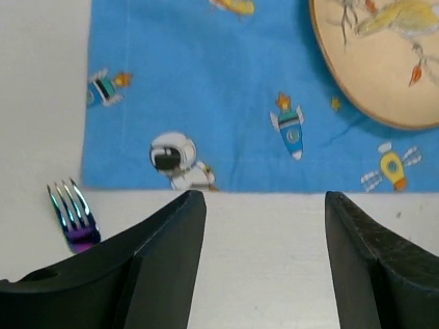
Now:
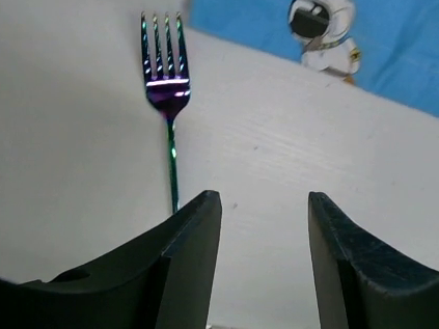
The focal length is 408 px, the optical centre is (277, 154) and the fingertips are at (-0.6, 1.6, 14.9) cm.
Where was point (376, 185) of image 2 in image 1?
[278, 261]
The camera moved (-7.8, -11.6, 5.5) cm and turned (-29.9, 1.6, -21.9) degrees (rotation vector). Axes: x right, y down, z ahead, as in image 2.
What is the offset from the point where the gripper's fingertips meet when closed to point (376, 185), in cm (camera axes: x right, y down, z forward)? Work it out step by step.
In image 1: (278, 261)
Lens distortion: small
Corrected for the turn = (278, 261) rotated by (29.9, -1.6, 21.9) degrees = (268, 39)
Disparity in y = 39 − 185 = -146 px
Pixels from centre = 39 − 154 = -115 px
Depth = (focal length × move down − pixels from centre × move ahead) / disparity = (408 × (-11.6) − (-115) × 5.5) / (-146) = (-4732.8 − (-632.5)) / (-146) = -4100.3 / (-146) = 28.1 cm
Right of the camera = (x − centre x) × depth / focal length = (376 − 277) × 28.1 / 408 = 6.8 cm
Down from the camera = (y − centre y) × depth / focal length = (185 − 154) × 28.1 / 408 = 2.1 cm
From the fingertips = (right, down, depth) − fingertips = (6.8, 2.1, 28.1) − (-0.6, 1.6, 14.9) = (7.4, 0.5, 13.2) cm
If I closed now, would that point be between the fingertips? no
